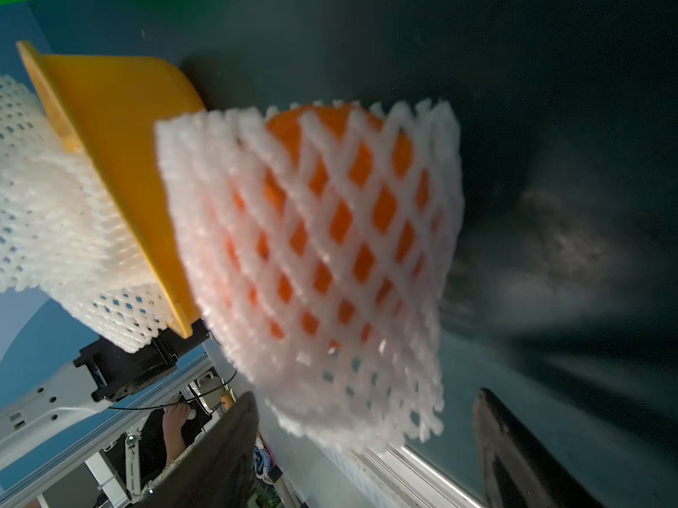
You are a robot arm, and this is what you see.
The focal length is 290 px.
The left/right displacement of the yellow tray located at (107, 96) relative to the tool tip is 12.1cm to the left.
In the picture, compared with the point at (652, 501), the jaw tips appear higher.
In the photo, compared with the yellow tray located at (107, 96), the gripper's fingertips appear lower.
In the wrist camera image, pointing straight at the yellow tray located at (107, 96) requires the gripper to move up.
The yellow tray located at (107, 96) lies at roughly 13.9cm from the camera.
